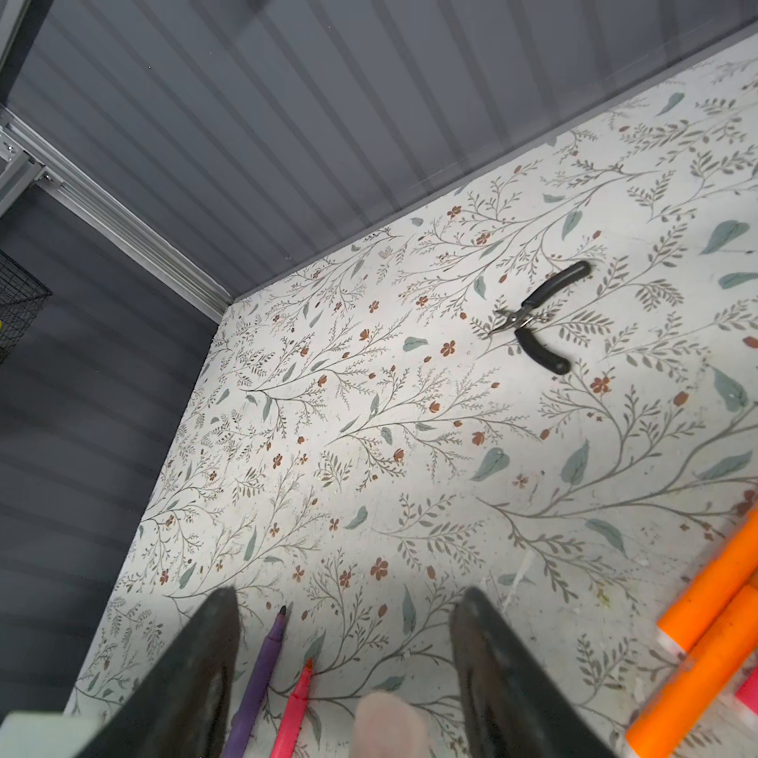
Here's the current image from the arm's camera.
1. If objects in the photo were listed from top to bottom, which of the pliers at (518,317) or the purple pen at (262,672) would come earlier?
The pliers.
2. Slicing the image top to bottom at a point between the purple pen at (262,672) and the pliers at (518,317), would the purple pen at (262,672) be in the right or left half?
Left.
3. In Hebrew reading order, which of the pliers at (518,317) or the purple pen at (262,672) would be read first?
The pliers.
